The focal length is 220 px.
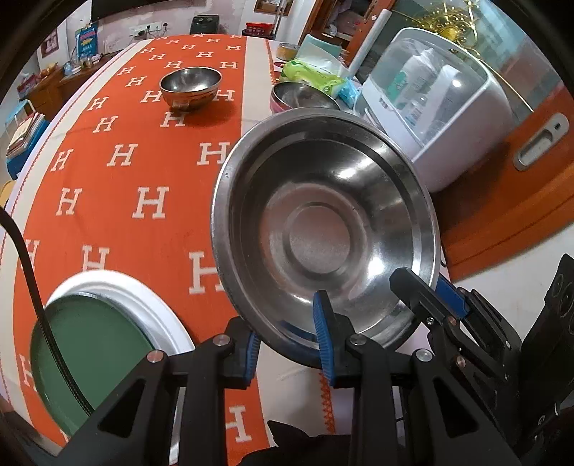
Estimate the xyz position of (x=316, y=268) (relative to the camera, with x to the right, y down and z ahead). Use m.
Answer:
(0.021, 0.017, 0.151)

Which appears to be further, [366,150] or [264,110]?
[264,110]

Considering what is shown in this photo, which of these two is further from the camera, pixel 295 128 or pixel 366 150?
pixel 366 150

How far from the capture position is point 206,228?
0.24 meters

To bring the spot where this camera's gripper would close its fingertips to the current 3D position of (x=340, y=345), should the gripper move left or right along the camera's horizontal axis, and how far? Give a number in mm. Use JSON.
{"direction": "right", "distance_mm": 21}

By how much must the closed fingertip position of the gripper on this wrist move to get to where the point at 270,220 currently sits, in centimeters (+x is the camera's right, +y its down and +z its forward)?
(-1.0, -4.9, 1.1)

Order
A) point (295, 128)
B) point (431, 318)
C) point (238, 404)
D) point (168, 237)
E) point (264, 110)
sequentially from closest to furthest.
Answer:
point (431, 318) → point (295, 128) → point (238, 404) → point (168, 237) → point (264, 110)

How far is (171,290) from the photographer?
0.21 meters

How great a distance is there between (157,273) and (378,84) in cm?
50.1

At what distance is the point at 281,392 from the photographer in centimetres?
19.6

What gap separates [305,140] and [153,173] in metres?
0.23

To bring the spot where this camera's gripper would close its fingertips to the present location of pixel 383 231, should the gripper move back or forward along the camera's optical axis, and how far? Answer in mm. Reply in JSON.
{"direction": "forward", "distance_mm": 30}

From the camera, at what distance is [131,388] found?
4.7 centimetres

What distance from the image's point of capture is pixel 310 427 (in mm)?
184

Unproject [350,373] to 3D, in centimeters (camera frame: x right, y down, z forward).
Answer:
(2.2, 4.5, 6.4)

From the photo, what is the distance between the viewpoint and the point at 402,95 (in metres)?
0.31

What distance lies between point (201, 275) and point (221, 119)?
0.861 ft

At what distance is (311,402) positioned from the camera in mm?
198

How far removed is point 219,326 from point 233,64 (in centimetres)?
58.9

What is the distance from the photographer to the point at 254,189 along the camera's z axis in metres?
0.12

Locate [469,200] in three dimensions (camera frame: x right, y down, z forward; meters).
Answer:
(0.345, -0.080, 0.303)

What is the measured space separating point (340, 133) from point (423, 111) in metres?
0.24

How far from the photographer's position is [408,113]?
284mm

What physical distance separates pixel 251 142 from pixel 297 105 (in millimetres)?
298

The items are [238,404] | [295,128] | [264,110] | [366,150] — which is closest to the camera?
[295,128]

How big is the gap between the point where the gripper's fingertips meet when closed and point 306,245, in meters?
0.04

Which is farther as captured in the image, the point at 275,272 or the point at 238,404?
the point at 238,404
